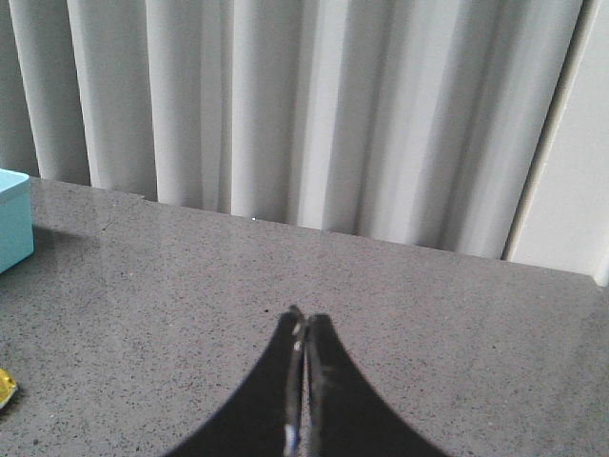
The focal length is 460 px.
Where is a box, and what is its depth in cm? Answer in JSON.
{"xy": [15, 211], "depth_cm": 54.0}
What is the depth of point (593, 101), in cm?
56.5
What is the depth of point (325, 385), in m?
0.080
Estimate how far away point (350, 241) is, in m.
0.694
